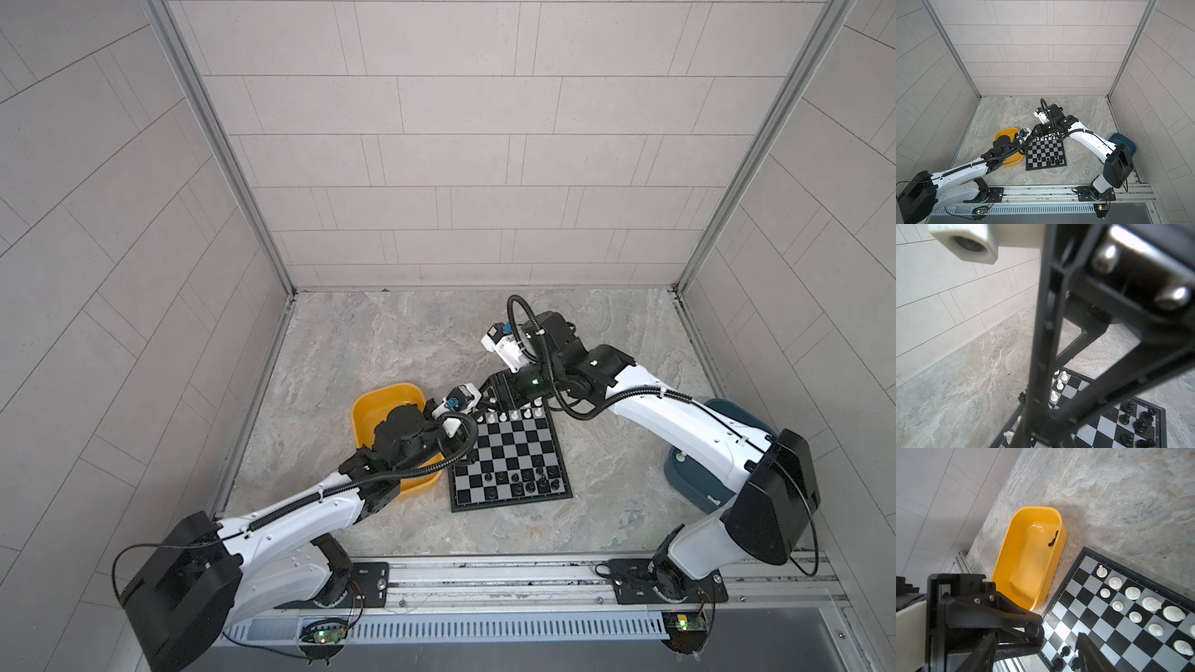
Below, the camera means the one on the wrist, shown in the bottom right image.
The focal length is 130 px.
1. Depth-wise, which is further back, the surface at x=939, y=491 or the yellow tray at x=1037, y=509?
the surface at x=939, y=491
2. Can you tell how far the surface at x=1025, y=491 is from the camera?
45.4 cm
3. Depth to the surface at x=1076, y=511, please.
33.7 cm
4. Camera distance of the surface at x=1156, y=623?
20.2 cm
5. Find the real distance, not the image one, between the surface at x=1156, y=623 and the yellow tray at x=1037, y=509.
30.6 cm
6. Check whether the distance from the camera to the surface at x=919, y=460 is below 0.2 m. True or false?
false
